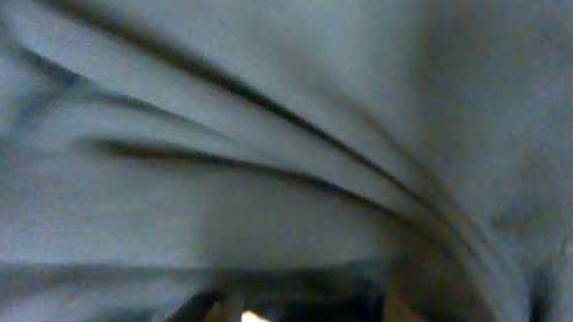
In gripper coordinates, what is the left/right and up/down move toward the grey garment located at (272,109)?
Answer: 9 mm left and 43 mm up
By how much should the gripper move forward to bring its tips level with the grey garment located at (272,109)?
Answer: about 15 mm
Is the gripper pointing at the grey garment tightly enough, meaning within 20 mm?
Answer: no
